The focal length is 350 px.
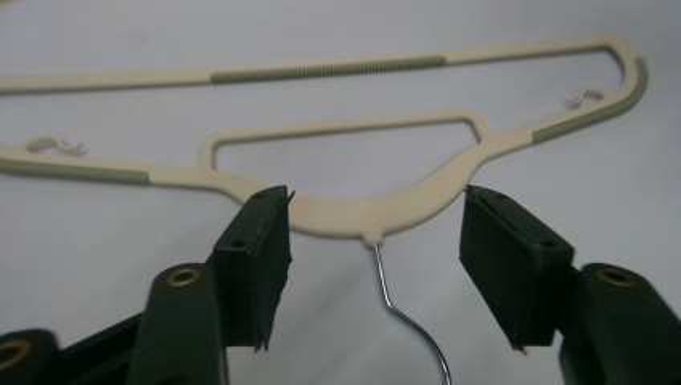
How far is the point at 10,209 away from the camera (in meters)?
0.16

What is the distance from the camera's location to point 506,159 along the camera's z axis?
0.19 meters

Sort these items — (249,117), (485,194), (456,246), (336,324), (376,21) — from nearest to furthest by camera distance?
(485,194) → (336,324) → (456,246) → (249,117) → (376,21)

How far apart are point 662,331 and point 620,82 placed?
0.23 metres

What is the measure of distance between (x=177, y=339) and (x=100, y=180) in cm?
15.0

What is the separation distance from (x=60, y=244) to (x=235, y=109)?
10.6 centimetres

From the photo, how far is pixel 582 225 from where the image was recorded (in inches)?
6.47

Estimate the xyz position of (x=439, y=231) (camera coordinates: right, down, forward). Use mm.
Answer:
(45, 18, 160)

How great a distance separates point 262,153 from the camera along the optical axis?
183mm

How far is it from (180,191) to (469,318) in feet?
0.47

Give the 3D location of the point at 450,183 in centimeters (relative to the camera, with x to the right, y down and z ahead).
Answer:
(5.4, -0.4, 17.3)

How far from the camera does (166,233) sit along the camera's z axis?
0.16m

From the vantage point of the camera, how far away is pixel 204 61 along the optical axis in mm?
223

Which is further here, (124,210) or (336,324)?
(124,210)

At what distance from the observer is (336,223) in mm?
158

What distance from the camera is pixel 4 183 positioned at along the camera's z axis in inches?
6.59

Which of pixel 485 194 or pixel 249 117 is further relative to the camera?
pixel 249 117
